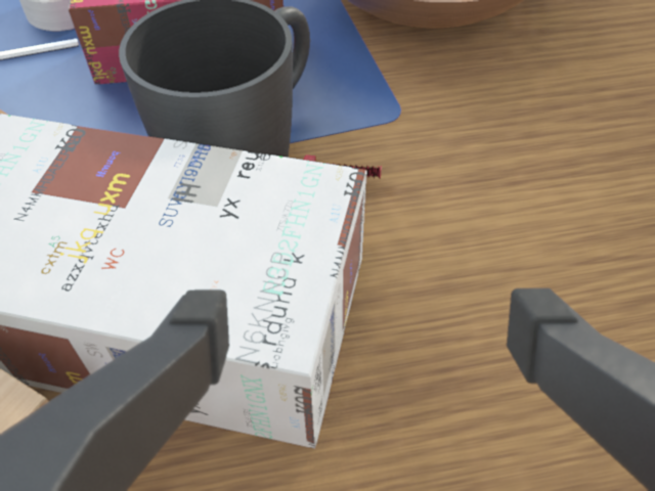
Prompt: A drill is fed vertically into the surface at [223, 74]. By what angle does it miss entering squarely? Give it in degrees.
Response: 85

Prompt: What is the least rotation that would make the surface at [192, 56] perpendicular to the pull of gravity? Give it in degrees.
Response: 86

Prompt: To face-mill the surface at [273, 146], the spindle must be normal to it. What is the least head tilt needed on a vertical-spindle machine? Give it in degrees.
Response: 84

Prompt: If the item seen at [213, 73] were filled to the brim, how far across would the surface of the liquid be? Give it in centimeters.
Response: 8

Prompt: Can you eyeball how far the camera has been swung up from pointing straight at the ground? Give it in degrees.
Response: 39

